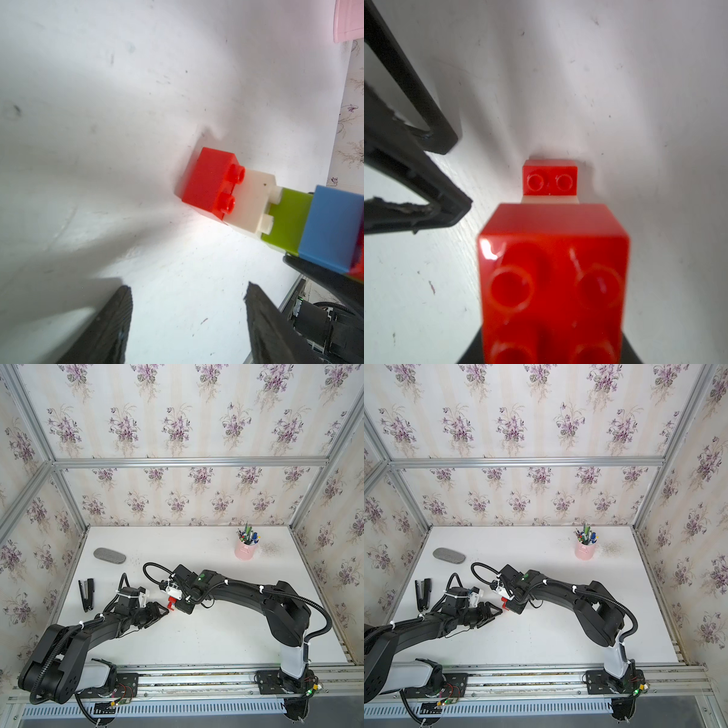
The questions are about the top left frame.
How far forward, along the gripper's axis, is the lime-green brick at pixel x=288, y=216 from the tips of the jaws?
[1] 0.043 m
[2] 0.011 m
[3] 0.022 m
[3]
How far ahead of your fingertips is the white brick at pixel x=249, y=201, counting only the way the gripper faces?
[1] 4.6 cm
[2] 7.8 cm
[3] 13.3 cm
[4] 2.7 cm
[4]
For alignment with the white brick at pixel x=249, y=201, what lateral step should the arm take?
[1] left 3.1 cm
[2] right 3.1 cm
[2]
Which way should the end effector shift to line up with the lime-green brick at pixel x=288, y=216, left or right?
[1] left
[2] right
[2]
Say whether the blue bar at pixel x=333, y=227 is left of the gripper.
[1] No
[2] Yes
[1]
